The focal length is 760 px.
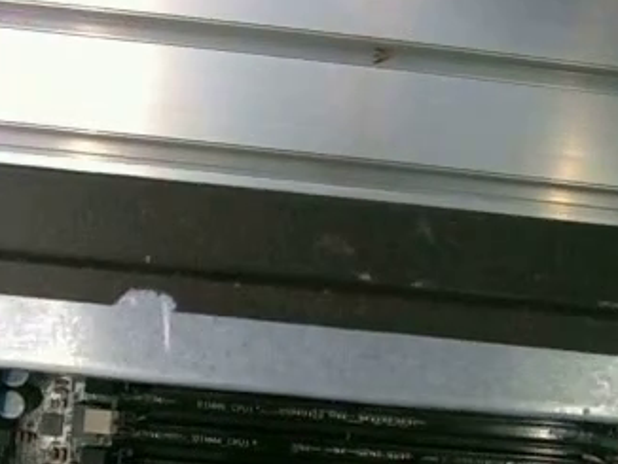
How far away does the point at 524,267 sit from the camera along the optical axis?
6.9 cm

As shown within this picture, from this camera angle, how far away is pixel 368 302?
69mm

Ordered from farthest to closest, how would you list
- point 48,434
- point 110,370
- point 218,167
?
point 218,167 > point 48,434 > point 110,370

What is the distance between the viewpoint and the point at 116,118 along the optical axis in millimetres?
246

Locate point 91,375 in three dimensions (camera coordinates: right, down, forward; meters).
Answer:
(-0.020, 0.013, 0.068)

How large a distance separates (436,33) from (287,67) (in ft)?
0.167

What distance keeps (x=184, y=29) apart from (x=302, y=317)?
0.200m

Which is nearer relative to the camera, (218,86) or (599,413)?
(599,413)

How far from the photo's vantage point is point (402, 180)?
25.1 cm

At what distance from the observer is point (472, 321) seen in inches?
2.74

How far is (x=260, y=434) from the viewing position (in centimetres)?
21.2

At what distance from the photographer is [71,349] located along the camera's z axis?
68 millimetres

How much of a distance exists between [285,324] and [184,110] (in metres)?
0.189

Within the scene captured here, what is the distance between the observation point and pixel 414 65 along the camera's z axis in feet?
0.840

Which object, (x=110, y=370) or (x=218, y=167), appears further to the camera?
(x=218, y=167)

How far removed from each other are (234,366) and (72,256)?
0.058 ft

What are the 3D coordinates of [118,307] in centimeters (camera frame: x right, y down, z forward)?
(-1.7, 0.7, 6.8)

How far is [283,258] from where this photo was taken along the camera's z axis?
68mm

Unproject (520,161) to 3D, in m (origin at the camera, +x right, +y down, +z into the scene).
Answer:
(0.070, -0.023, 0.253)

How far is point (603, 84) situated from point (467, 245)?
21.2 centimetres

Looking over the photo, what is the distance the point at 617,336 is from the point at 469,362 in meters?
0.014

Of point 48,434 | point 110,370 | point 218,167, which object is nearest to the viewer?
point 110,370

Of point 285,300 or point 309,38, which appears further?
point 309,38
